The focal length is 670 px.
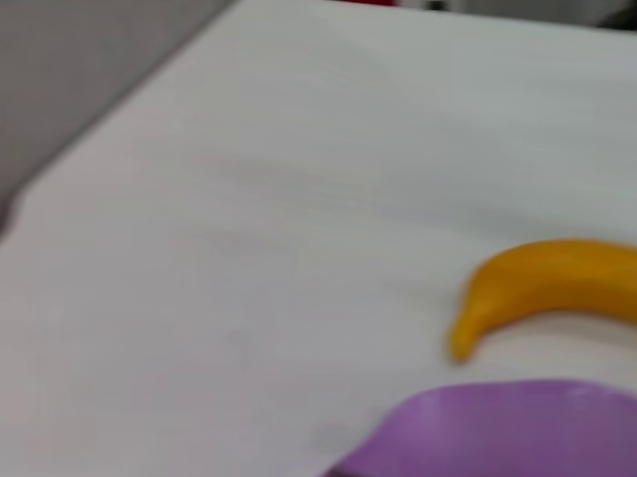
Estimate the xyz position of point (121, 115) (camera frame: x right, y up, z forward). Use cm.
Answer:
(-17.4, 10.9, 59.4)

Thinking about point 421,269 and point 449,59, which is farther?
point 449,59

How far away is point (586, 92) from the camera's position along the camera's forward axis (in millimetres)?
577

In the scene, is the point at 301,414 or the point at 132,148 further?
the point at 132,148

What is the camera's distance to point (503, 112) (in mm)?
564

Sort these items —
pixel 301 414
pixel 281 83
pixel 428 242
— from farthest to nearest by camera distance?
pixel 281 83
pixel 428 242
pixel 301 414

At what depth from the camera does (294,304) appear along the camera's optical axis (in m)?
0.420

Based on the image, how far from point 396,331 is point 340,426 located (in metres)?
0.070

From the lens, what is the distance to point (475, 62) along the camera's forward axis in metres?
0.626

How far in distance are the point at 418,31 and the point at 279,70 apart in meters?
0.149

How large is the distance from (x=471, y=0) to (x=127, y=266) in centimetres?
147.0

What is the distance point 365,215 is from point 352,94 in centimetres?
16.4

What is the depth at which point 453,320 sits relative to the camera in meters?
0.406

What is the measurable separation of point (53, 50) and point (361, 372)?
36.1cm

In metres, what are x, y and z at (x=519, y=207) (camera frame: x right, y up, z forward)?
(0.139, 0.022, 0.475)

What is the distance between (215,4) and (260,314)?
1.443ft

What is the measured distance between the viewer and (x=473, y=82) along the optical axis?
600 mm

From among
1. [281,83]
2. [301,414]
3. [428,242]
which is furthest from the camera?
[281,83]

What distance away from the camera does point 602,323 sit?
1.287 feet

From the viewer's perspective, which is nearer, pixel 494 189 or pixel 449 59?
pixel 494 189

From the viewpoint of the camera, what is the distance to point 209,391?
0.377 m

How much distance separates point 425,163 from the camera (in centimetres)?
51.9

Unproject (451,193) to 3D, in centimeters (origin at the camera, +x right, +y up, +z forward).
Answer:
(9.6, 3.3, 49.1)
